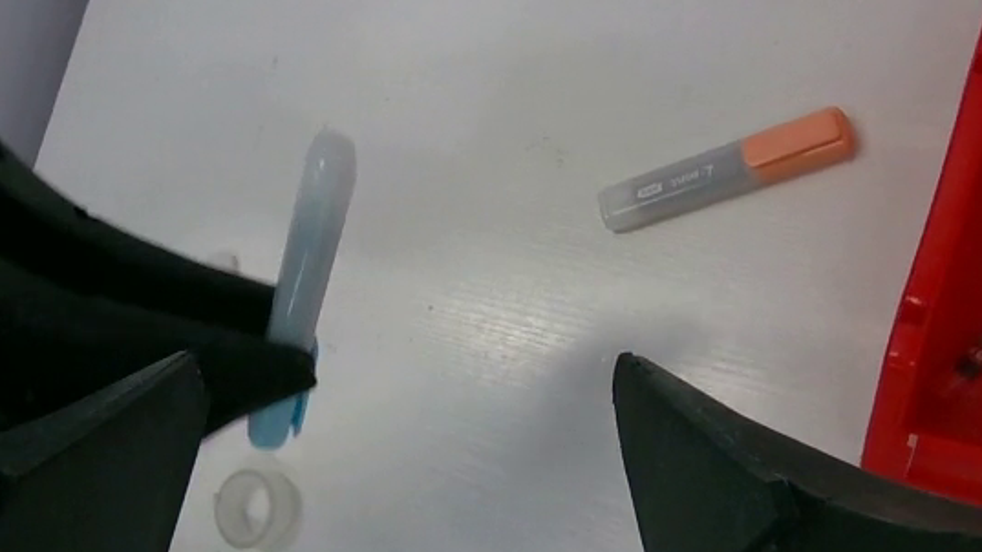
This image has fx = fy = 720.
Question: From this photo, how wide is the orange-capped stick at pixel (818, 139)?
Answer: 2.3 cm

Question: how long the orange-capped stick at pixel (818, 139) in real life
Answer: 11.7 cm

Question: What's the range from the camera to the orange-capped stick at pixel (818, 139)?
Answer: 31.6 cm

